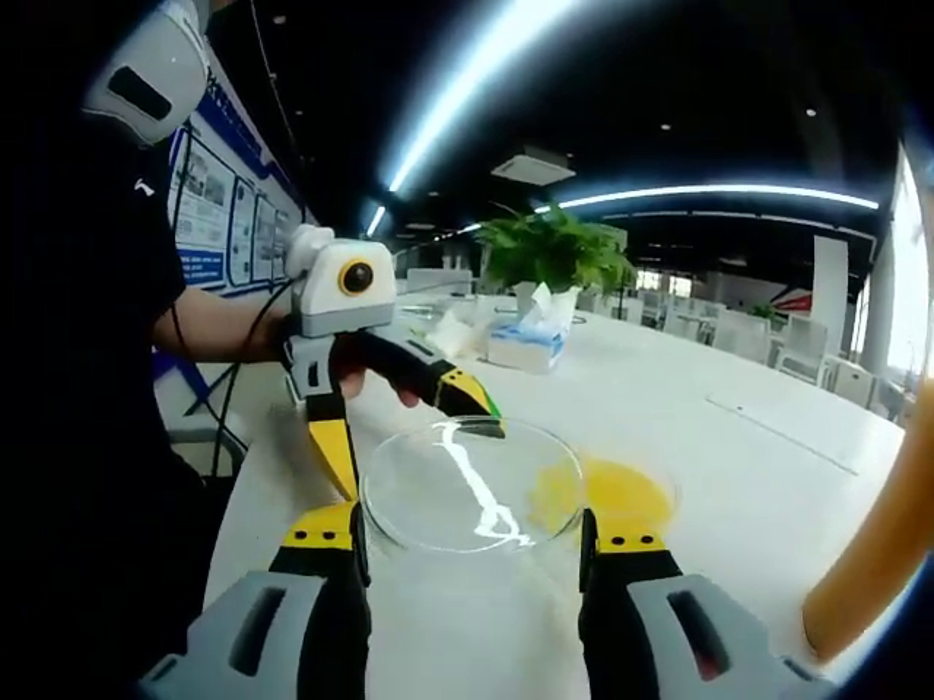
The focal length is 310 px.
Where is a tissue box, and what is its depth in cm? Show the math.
Position in the image: (514, 346)
Opposite edges: (487, 341), (559, 354)
Size in the image = sqrt((559 - 487)^2 + (354 - 341)^2) = 73 px
True size: about 11.0 cm
Depth = focal length * true size / size in the image = 310 * 11.0 / 73 = 46.7 cm
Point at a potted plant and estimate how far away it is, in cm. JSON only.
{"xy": [562, 251], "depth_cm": 58.9}
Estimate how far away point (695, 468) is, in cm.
21.5
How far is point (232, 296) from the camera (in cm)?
225.0
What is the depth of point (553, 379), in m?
0.431
